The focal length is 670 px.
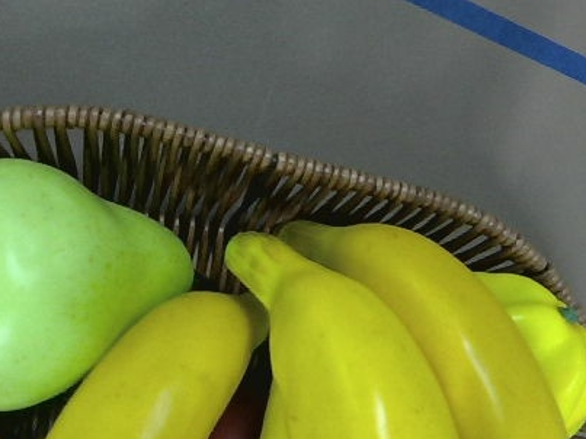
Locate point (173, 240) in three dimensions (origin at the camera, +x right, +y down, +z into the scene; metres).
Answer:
(-0.040, 0.007, 0.222)

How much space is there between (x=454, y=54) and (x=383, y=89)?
0.032 m

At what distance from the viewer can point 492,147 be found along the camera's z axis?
0.916 ft

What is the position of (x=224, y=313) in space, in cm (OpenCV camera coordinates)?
(-1.8, 2.5, 17.7)

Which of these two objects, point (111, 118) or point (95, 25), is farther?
point (95, 25)

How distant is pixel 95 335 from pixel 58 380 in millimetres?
16

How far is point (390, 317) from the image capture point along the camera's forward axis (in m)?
0.150

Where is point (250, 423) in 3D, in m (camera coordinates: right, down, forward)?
(-0.012, 0.058, 0.193)

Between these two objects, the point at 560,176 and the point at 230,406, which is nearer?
the point at 230,406

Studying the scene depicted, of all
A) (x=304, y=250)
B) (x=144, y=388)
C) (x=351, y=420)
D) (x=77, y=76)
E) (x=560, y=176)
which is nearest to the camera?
(x=351, y=420)

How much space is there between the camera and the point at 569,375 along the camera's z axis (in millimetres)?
209

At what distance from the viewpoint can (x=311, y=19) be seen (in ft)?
0.824

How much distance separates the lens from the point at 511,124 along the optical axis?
279 mm

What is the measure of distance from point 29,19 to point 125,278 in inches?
4.10

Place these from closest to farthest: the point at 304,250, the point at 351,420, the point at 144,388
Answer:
the point at 351,420 → the point at 144,388 → the point at 304,250

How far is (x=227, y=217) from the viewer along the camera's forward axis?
24.3 cm

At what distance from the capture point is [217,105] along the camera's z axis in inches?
9.81

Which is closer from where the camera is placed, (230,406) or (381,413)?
(381,413)

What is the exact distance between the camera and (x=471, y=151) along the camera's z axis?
0.277m

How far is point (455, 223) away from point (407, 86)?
0.064 meters

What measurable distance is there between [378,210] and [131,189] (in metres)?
0.085

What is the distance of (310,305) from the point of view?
150mm

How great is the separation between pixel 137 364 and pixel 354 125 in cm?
13.8
